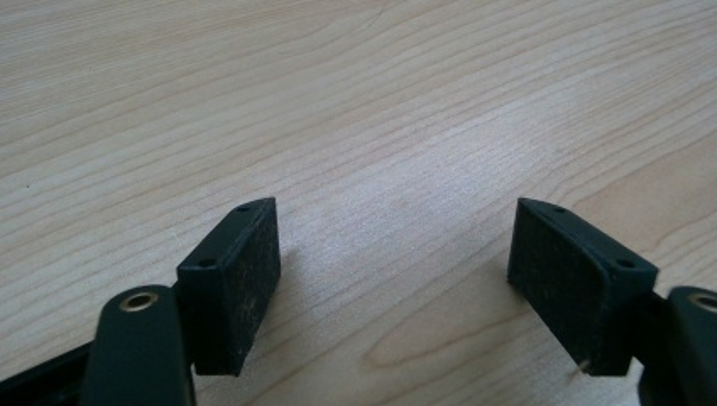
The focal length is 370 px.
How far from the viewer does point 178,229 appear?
6.2 centimetres

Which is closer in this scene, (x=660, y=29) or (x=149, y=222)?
(x=149, y=222)

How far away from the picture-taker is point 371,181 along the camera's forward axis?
67 mm

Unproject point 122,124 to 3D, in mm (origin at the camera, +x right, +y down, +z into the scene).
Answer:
(-46, -15, 71)

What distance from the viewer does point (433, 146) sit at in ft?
0.232

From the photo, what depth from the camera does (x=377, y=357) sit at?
55 mm

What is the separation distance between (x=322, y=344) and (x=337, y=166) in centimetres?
3.1

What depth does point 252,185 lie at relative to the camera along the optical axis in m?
0.067

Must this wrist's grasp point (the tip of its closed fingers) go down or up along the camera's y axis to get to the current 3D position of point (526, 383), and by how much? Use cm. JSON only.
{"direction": "down", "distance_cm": 2.0}

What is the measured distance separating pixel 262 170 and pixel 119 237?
0.026 metres

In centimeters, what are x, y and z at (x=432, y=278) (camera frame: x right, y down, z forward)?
(1.2, 1.3, 6.0)

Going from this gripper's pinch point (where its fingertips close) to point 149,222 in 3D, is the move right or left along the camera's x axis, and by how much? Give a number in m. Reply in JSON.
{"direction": "left", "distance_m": 0.046}

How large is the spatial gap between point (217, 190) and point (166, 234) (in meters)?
0.011

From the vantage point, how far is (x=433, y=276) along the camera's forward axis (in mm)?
60

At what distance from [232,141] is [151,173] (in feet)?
0.051

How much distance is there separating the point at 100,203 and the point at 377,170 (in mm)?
50

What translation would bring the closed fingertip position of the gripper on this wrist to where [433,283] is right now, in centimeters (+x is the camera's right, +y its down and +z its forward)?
(0.2, 0.7, -5.2)

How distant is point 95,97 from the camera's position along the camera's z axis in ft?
0.243

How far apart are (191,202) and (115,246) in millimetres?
14

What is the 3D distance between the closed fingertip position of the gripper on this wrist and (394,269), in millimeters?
52

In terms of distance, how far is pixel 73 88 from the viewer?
0.245 ft

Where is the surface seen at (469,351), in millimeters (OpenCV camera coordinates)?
(17, 23, 56)

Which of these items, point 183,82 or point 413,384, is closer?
point 413,384

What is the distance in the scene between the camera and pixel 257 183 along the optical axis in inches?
2.62
